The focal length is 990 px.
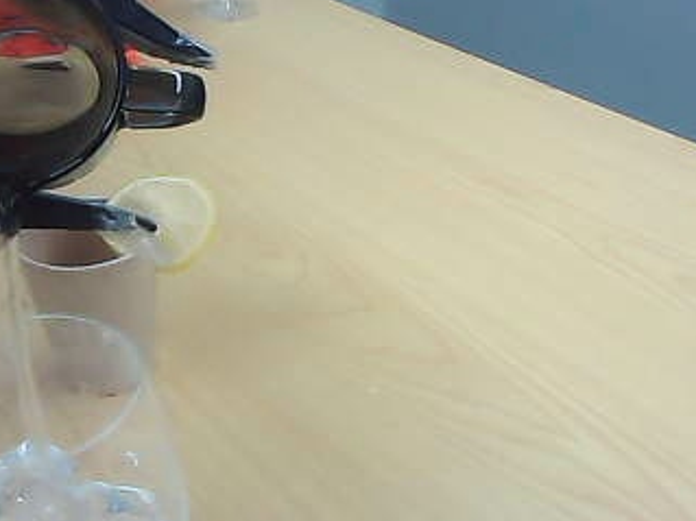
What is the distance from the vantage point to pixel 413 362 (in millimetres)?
581

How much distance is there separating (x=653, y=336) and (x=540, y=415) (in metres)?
0.105

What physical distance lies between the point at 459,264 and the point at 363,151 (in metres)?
0.184

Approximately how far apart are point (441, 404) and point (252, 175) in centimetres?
30.2

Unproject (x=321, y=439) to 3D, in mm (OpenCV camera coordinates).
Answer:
(-13, 94, 531)

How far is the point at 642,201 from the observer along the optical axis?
0.734 metres

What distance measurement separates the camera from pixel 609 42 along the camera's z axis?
1930mm

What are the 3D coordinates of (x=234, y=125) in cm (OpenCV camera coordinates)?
(-9.7, -11.7, 86.1)

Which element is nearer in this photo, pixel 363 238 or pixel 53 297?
pixel 53 297

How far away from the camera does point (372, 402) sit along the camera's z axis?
55.5 centimetres

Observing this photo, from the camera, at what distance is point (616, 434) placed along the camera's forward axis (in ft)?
1.723

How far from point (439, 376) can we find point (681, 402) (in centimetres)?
13.7

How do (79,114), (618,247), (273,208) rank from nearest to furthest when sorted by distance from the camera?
(79,114) → (618,247) → (273,208)

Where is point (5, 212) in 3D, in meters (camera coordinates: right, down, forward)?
(-0.086, -0.012, 0.261)

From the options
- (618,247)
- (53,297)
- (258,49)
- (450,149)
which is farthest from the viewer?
(258,49)

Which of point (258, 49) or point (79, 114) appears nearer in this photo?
point (79, 114)

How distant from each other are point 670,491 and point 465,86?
52.1 cm

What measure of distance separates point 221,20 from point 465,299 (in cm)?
57.5

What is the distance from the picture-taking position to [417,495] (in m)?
0.495

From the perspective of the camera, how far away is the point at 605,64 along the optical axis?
6.424ft

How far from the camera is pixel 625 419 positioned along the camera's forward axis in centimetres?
53.5

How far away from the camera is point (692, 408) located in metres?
0.539
